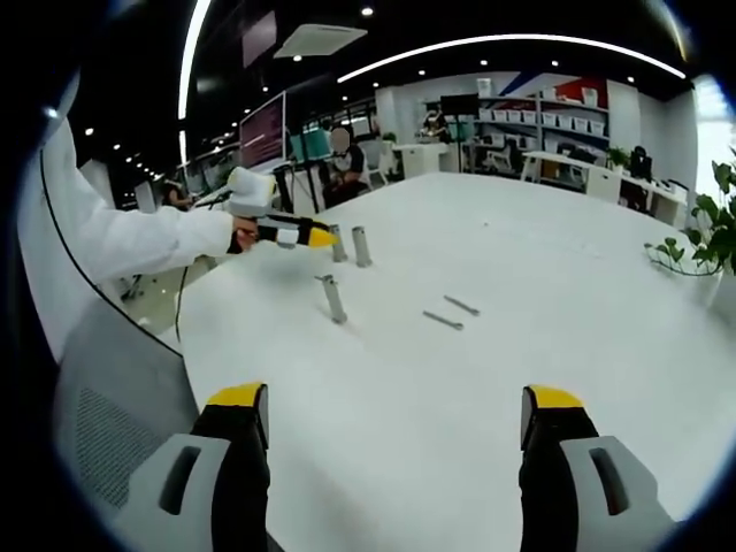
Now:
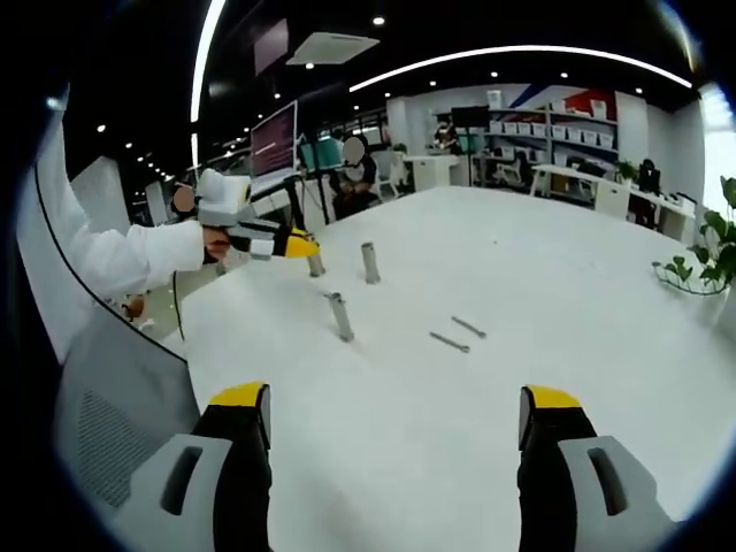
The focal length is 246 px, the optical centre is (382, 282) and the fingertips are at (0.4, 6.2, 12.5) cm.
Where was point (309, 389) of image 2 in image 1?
[304, 373]
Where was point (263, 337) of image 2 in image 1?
[257, 324]
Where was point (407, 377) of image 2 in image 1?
[401, 357]
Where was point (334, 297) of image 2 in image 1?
[326, 278]
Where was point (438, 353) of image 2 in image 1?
[431, 332]
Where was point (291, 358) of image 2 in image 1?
[285, 342]
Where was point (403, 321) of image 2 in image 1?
[395, 302]
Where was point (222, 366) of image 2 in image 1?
[217, 357]
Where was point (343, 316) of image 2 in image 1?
[335, 298]
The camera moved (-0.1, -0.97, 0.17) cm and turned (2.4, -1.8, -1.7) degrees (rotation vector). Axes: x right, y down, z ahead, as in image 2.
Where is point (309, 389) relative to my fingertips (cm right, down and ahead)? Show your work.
Same point in image 1: (304, 373)
Lens distortion: small
Without the rotation = (304, 373) rotated by (-2.4, 1.8, 1.7) degrees = (308, 382)
Shift in y = 382 - 389 = -7 px, too small to triangulate
Depth by eye ≈ 23.3 cm
Right of the camera ≈ -7.6 cm
Down from the camera ≈ 11.2 cm
Offset = (right, down, depth) - fingertips = (-7.6, 11.2, 23.3) - (0.4, 6.2, 12.5) = (-8.0, 5.0, 10.8) cm
If I closed now, would that point be between the fingertips? no
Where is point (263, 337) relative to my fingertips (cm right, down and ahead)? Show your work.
Same point in image 1: (257, 324)
Lens distortion: small
Without the rotation = (257, 324) rotated by (-2.4, 1.8, 1.7) degrees = (264, 330)
Shift in y = 330 - 337 = -7 px, too small to triangulate
Depth by eye ≈ 31.2 cm
Right of the camera ≈ -16.7 cm
Down from the camera ≈ 7.7 cm
Offset = (right, down, depth) - fingertips = (-16.7, 7.7, 31.2) - (0.4, 6.2, 12.5) = (-17.1, 1.5, 18.7) cm
If I closed now, would that point be between the fingertips? no
